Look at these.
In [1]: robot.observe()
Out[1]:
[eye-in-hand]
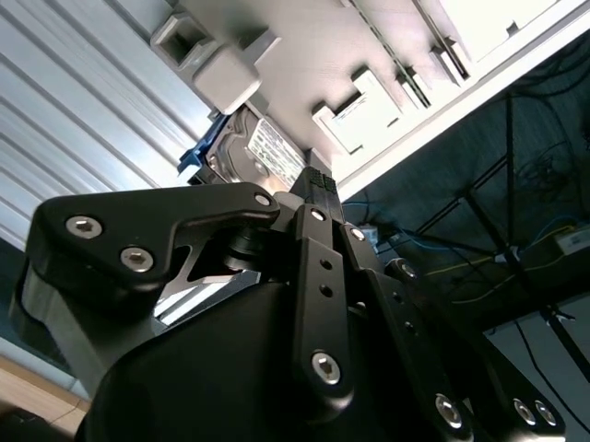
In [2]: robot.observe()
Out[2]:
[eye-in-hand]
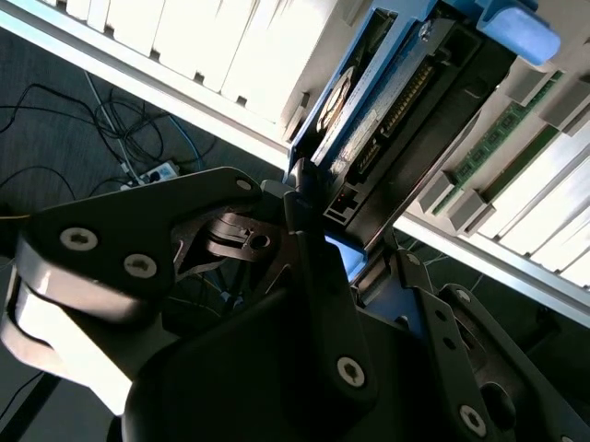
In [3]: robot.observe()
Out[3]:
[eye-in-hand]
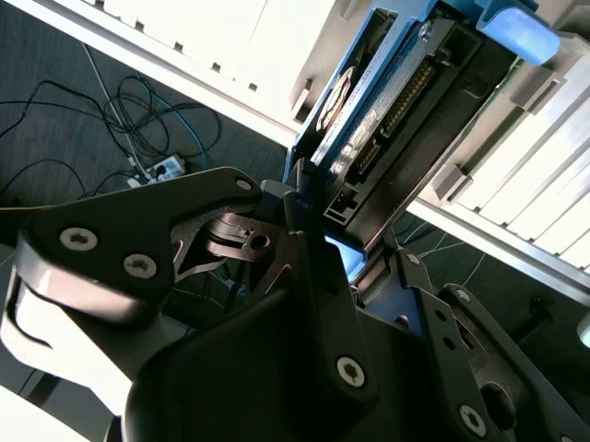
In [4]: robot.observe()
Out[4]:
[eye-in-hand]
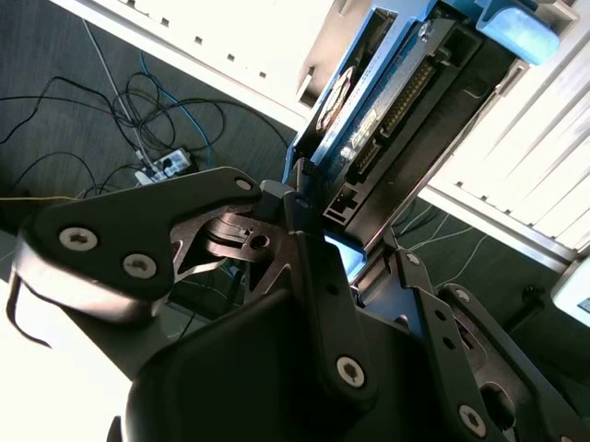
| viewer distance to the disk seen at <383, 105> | 0.126 m |
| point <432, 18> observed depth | 0.112 m |
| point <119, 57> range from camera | 1.146 m |
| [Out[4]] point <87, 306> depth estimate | 0.066 m |
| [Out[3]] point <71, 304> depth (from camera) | 0.067 m |
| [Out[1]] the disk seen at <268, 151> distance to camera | 0.290 m |
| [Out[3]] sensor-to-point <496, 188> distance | 0.388 m |
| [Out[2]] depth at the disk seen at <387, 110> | 0.115 m |
